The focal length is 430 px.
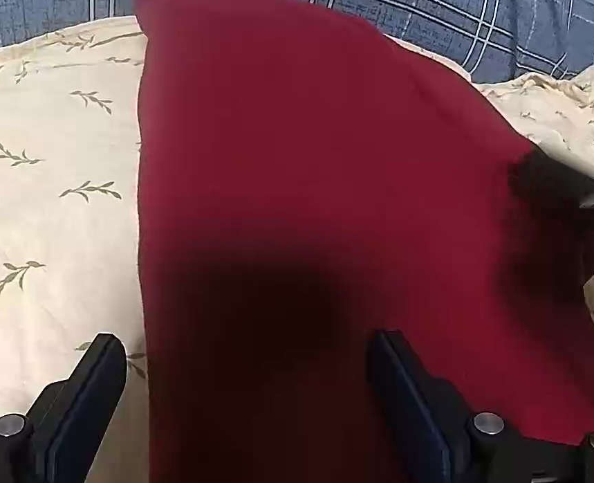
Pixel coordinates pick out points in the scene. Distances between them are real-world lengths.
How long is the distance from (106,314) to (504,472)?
14.7 centimetres

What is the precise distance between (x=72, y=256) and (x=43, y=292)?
0.070ft

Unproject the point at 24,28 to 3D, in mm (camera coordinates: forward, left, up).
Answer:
(240, 198, 159)

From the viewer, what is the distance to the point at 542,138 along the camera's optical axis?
349 millimetres

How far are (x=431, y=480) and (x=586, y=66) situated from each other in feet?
1.863

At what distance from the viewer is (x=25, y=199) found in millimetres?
176

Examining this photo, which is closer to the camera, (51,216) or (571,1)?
(51,216)

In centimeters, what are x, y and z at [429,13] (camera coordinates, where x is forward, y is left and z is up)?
(33.0, -12.4, 20.0)

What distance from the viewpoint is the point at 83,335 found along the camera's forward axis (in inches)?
5.81

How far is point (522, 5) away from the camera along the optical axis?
0.342m

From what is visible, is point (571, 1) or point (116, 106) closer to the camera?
point (116, 106)

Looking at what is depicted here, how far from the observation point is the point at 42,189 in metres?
0.183

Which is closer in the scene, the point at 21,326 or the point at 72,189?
the point at 21,326

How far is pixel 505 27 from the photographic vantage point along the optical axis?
35.5cm

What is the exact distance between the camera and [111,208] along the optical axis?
7.32 inches

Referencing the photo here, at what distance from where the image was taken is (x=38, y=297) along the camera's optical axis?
15.0 centimetres

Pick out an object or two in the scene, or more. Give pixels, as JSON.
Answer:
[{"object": "dark red garment", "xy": [311, 205]}]

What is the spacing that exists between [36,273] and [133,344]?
54mm
